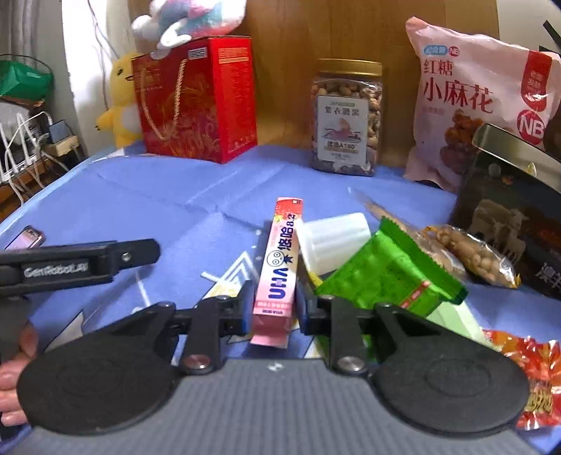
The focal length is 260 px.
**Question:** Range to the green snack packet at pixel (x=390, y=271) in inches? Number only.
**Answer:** 5.0

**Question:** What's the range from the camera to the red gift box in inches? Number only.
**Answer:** 13.5

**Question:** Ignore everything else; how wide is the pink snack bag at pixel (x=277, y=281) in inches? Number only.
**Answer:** 0.8

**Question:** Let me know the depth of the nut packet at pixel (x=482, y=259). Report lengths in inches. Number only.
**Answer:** 5.6

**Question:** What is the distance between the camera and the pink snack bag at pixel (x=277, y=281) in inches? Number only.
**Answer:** 5.5

